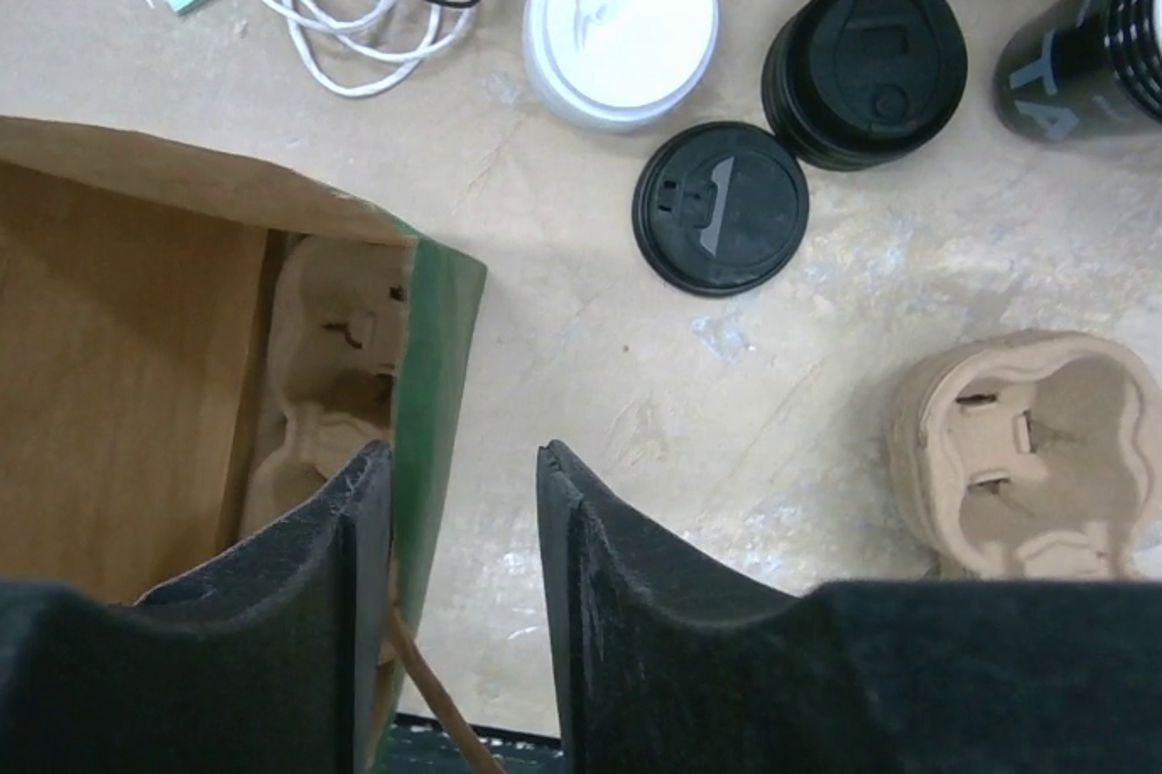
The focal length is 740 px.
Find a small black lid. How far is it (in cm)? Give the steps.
Position in the image: (720, 198)
Edges: (657, 272), (781, 147)
Span in pixels = sqrt((781 - 657)^2 + (272 - 147)^2) = 176 px
Actual span: about 8.6 cm
Depth = focal length * actual span / span in pixels = 740 * 8.6 / 176 = 36.2 cm
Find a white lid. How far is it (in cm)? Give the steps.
Position in the image: (630, 12)
Edges: (546, 36), (715, 36)
Span in pixels = 715 - 546 = 169 px
Actual span: about 7.8 cm
Depth = focal length * actual span / span in pixels = 740 * 7.8 / 169 = 34.2 cm
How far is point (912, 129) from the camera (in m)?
0.34
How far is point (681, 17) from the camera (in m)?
0.34
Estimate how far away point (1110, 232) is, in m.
0.38
